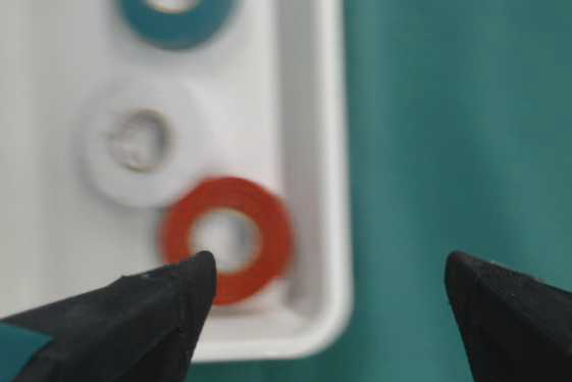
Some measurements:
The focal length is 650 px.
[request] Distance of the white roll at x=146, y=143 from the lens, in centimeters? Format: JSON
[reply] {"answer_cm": 38.6}
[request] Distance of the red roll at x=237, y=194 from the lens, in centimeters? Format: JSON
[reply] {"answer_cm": 36.4}
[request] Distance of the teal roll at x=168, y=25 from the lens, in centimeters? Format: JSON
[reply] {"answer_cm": 37.2}
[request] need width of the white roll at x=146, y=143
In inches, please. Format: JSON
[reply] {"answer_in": 3.0}
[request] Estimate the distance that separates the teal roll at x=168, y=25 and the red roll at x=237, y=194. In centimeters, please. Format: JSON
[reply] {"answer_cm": 10.7}
